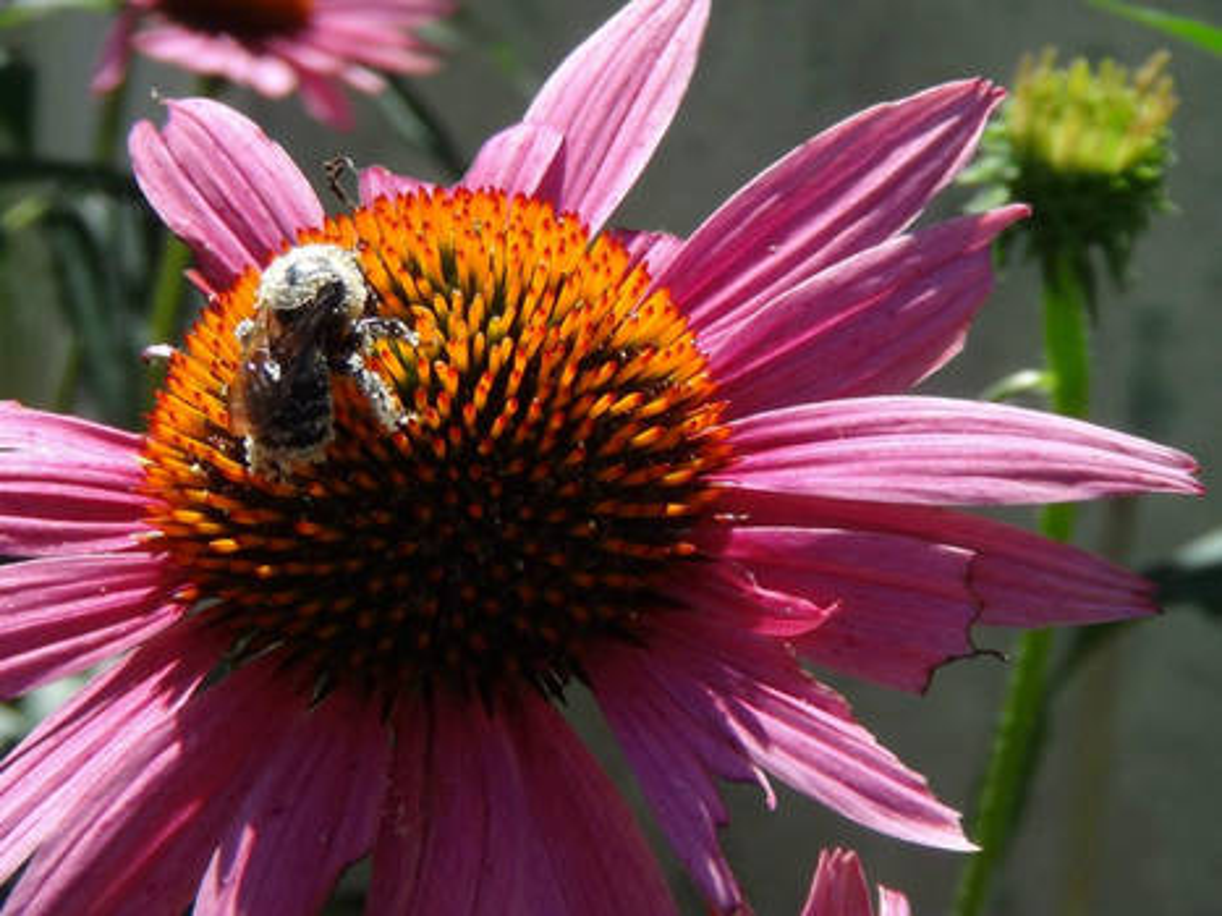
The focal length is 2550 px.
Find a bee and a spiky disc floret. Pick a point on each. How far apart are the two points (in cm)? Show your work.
Bee: pixel (307, 357), depth ≈ 15.7 cm
Spiky disc floret: pixel (469, 464), depth ≈ 15.8 cm
Offset across the image ≈ 1.2 cm
Depth offset = 15.8 - 15.7 = 0.1 cm
Straight-line distance = sqrt(offset across the image^2 + depth offset^2) = sqrt(1.2^2 + 0.1^2) = 1.2 cm
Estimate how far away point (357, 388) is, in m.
0.16
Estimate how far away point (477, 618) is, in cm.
15.6
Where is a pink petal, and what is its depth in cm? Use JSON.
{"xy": [945, 456], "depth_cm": 15.4}
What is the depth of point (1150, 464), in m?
0.15
